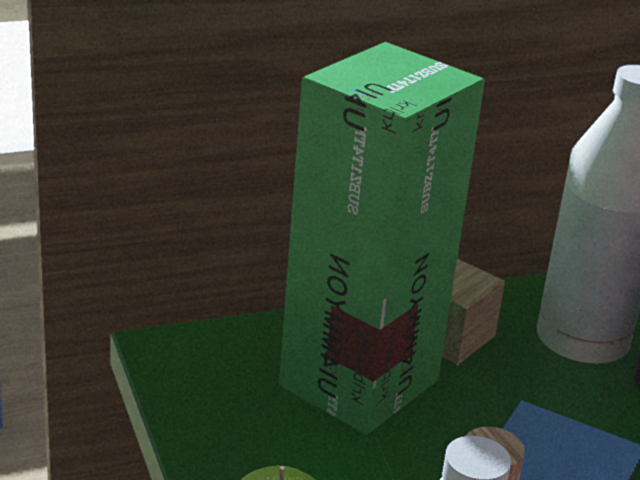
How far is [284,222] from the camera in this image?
3.847 feet

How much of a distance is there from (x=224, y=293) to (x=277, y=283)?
52 millimetres

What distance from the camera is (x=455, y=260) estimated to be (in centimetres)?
80.1

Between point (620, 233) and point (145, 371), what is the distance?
32.0cm

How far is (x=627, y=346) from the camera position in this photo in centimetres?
89.0

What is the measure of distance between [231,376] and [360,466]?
0.378 feet

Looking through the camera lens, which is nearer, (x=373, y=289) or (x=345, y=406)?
(x=373, y=289)

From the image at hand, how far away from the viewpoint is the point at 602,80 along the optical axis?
1213mm

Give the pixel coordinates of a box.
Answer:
(375,230)

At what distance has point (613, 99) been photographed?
1230mm

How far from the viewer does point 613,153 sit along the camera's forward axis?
81.2 cm

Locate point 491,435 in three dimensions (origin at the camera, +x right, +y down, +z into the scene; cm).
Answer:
(9.3, 10.6, 69.8)

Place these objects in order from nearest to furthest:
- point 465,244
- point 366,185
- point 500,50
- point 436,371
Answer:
point 366,185, point 436,371, point 500,50, point 465,244

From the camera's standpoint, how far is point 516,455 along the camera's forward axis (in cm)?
68.5

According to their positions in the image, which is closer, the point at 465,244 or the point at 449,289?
the point at 449,289

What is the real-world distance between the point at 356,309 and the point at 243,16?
0.38 meters

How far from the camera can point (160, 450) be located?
77.1cm

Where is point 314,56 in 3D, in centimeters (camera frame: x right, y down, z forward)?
(-0.5, -15.6, 109.4)
